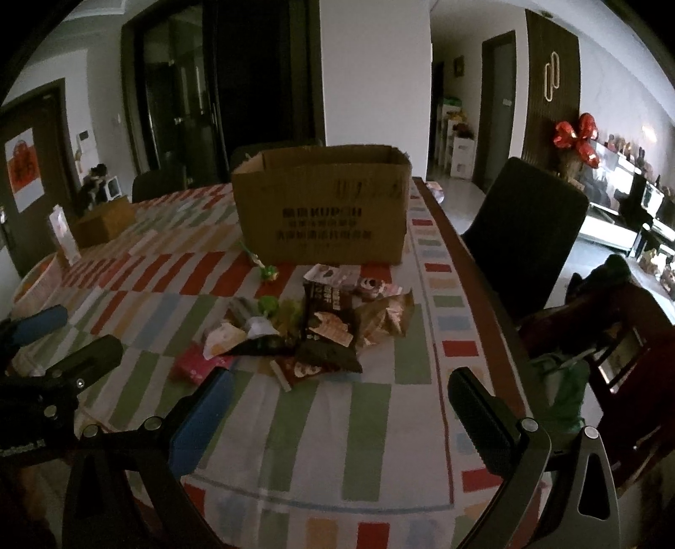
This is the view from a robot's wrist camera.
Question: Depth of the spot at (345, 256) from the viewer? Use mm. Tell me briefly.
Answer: The distance from the camera to the spot at (345, 256) is 371 millimetres.

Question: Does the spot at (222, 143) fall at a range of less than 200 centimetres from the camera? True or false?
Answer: true

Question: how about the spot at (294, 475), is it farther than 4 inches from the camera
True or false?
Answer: true

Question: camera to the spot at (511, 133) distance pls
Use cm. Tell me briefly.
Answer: The camera sees the spot at (511, 133) at a depth of 183.7 centimetres.

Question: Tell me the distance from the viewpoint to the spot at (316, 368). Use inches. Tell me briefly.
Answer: From where the picture was taken, the spot at (316, 368) is about 9.2 inches away.

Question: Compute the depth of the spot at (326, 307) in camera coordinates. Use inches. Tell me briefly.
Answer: The camera sees the spot at (326, 307) at a depth of 11.0 inches.

